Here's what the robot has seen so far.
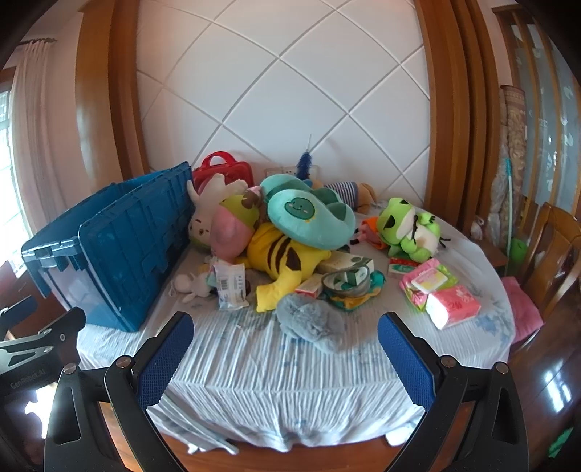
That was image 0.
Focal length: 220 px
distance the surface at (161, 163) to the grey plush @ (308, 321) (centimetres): 112
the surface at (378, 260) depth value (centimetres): 64
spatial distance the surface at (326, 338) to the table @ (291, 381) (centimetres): 10
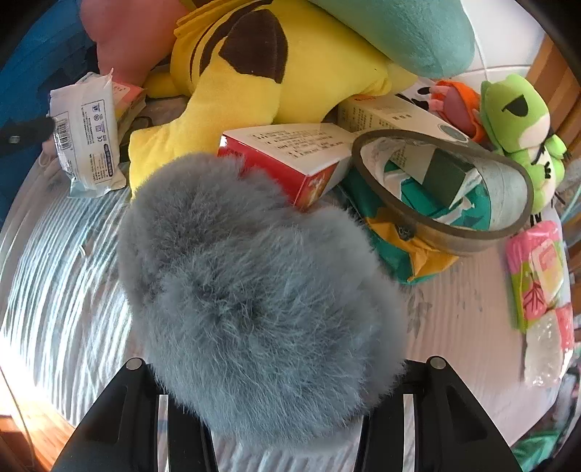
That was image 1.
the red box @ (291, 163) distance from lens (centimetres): 9
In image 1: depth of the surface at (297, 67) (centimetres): 9
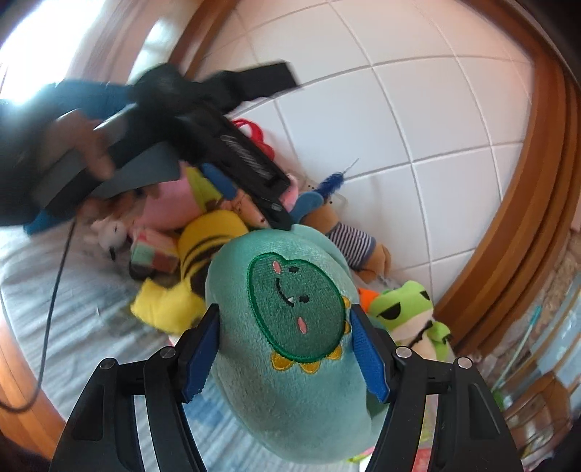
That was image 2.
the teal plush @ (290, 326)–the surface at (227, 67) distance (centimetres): 111
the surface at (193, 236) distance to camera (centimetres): 35
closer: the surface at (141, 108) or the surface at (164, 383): surface at (164, 383)
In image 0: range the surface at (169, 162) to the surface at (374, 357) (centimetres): 122
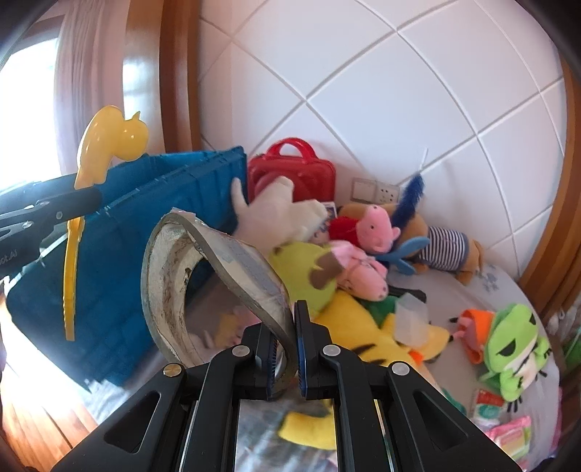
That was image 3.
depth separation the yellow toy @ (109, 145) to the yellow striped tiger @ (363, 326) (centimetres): 20
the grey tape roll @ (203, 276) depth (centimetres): 47
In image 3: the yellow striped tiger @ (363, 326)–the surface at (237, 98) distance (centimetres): 85
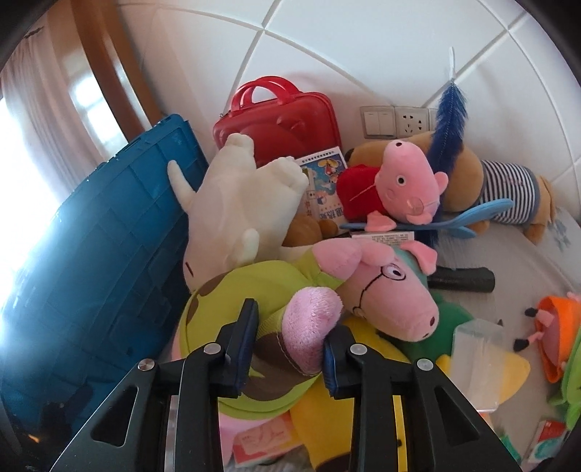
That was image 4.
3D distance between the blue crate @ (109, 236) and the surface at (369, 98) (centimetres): 58
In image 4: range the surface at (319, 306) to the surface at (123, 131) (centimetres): 87
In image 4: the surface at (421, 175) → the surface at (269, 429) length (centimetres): 34
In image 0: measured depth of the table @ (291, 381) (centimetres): 36
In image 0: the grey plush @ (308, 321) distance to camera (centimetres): 38
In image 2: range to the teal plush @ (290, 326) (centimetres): 11
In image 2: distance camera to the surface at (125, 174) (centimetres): 12
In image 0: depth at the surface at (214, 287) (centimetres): 55
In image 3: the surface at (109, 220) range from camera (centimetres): 23
